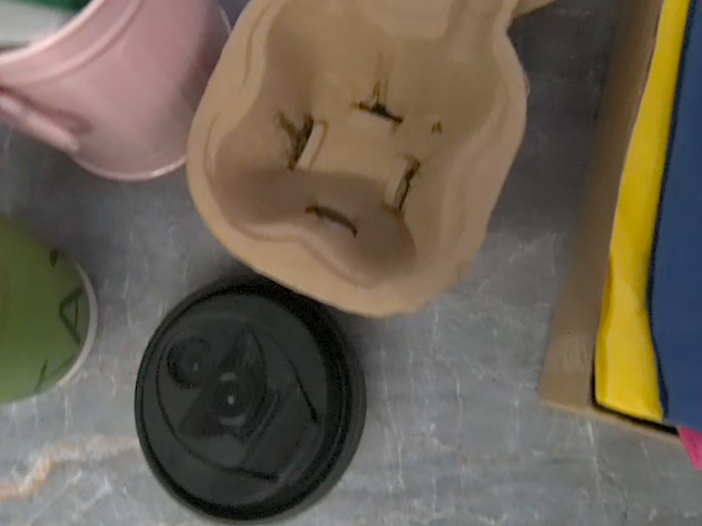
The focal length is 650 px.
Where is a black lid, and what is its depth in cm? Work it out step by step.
Position in the image: (249, 375)
Endpoints: (144, 355), (354, 452)
Span in pixels = √((354 − 144)² + (452 − 355)²) = 231 px
Real span ≈ 8.5 cm
Distance = focal length × real span ÷ span in pixels = 650 × 8.5 ÷ 231 = 23.9 cm
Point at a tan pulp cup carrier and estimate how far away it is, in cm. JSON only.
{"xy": [364, 103], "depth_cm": 25.8}
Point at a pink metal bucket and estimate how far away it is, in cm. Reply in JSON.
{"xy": [102, 91], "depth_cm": 20.7}
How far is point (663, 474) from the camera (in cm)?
24.8
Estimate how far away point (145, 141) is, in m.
0.25
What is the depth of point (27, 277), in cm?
21.4
